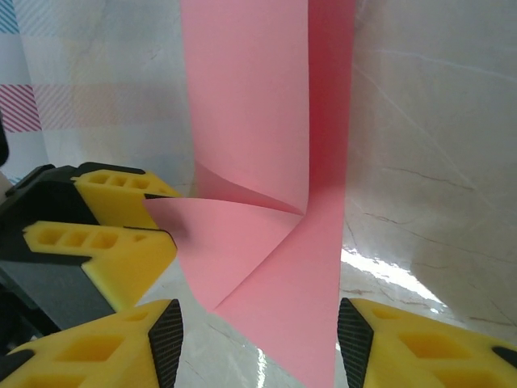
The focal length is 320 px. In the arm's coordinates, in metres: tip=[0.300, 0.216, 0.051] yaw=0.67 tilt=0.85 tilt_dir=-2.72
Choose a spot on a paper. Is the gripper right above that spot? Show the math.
Paper: at (261, 264)
Where the gripper would land: (341, 267)
Error right in the picture ~ -0.045 m
Error up in the picture ~ -0.017 m
Picture right, in the arm's axes = (cos(yaw), sin(yaw)) = (cos(0.67), sin(0.67)) = (0.784, 0.621)
Picture up, in the arm's axes = (-sin(yaw), cos(yaw)) = (-0.621, 0.784)
Move = error right * picture right + error up * picture up = -0.045 * (0.784, 0.621) + (-0.017) * (-0.621, 0.784) = (-0.025, -0.041) m
Goal = tip + move = (0.300, 0.216) + (-0.025, -0.041) = (0.275, 0.175) m
Distance to move = sqrt((-0.025)**2 + (-0.041)**2) = 0.048 m
Lined up (within 0.02 m)? 0.048 >= 0.02, so no
